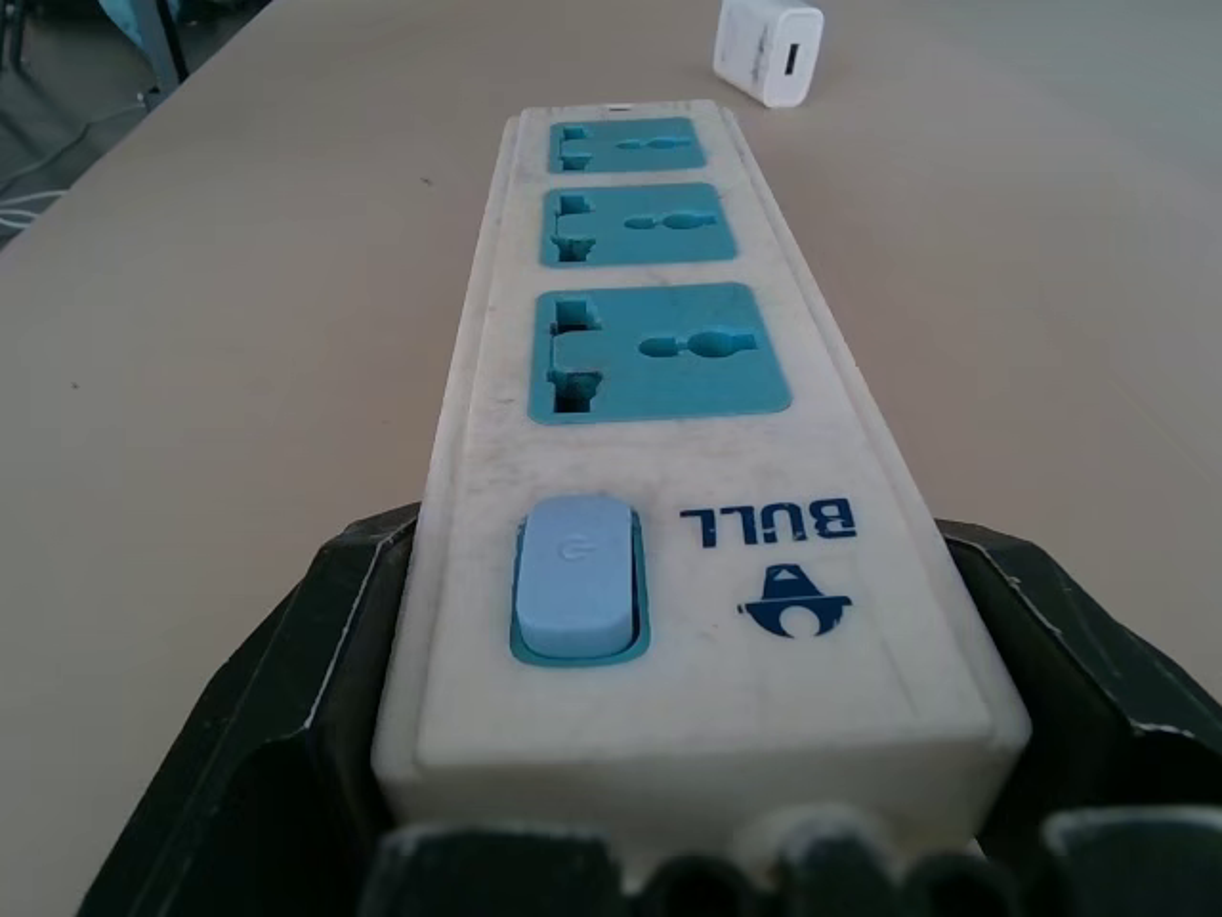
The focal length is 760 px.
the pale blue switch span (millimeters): 17
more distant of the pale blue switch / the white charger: white charger
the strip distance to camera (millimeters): 83
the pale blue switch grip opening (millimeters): 11
